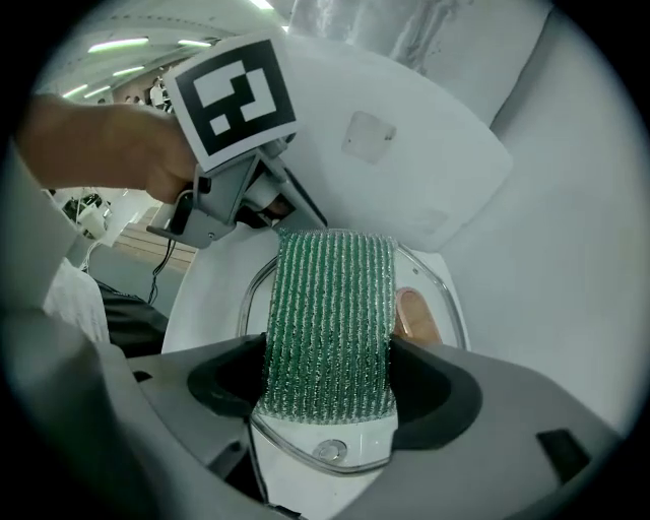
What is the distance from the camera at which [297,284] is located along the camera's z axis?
0.282 ft

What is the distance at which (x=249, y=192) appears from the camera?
100 millimetres

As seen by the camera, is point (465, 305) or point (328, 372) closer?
point (328, 372)

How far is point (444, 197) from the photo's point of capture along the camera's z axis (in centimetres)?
21.1

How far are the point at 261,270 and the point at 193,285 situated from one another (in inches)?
3.29

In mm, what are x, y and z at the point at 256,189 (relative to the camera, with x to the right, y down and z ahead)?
(-51, -51, 100)

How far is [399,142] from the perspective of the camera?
0.16 m

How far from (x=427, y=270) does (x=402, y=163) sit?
175mm

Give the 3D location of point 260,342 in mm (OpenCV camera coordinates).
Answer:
(-35, 43, 71)

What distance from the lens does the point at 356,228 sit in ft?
0.92

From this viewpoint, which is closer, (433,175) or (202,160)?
(202,160)

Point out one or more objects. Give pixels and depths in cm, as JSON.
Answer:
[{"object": "knob", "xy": [414, 315], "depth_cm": 11.0}]

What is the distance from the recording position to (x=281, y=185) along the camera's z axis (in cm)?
9.6

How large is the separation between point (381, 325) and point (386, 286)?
0.88 inches

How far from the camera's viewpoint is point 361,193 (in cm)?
22.5

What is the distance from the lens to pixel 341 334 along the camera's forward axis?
7.5 cm

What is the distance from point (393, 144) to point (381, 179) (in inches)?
2.04
